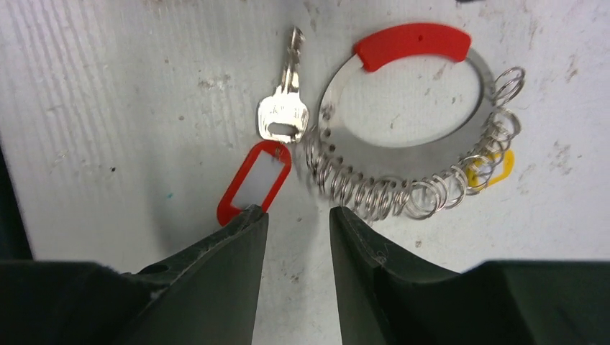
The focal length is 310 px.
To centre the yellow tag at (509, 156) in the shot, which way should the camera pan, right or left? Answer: right
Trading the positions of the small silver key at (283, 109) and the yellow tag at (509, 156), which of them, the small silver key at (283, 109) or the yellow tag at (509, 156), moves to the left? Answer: the yellow tag
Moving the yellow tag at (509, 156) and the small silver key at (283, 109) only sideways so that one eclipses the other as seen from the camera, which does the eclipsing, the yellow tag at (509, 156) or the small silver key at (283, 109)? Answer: the small silver key
